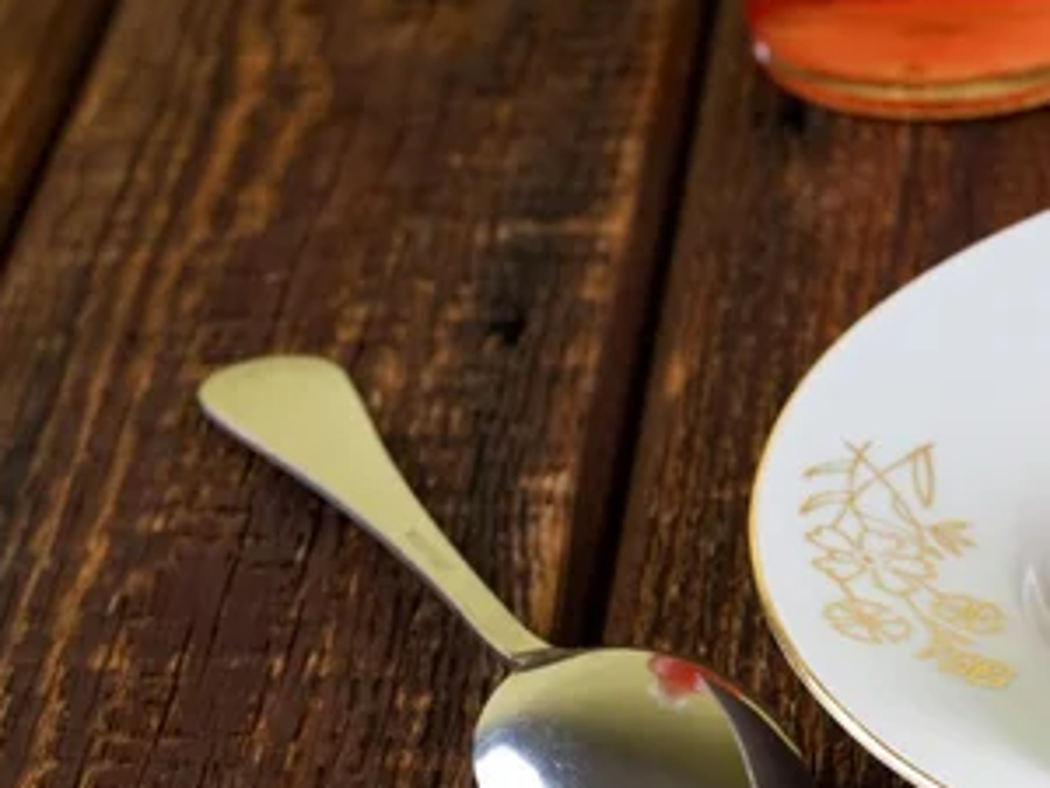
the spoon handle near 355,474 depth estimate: 613 mm
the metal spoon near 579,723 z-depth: 546 mm
